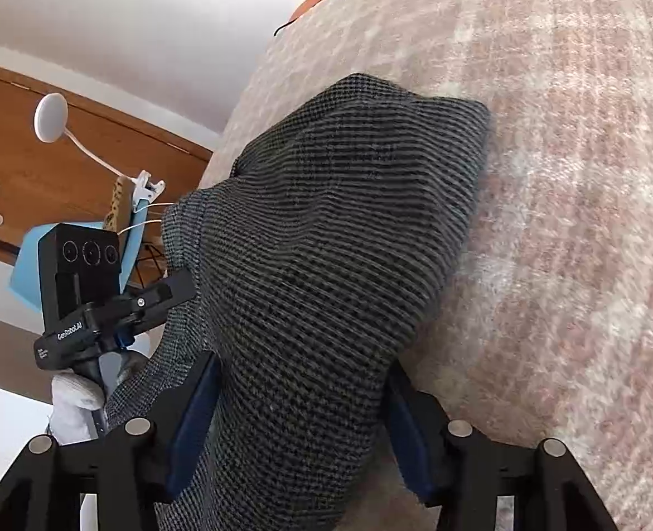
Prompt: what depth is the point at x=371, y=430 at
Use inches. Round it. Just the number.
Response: 4

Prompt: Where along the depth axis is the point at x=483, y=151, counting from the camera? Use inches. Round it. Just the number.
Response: 5

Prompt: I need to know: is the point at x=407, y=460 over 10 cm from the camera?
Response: No.

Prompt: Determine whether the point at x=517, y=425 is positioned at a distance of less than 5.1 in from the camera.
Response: Yes.

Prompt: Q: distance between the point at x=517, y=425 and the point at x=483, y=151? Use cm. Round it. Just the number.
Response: 10

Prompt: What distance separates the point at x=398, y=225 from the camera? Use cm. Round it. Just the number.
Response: 11

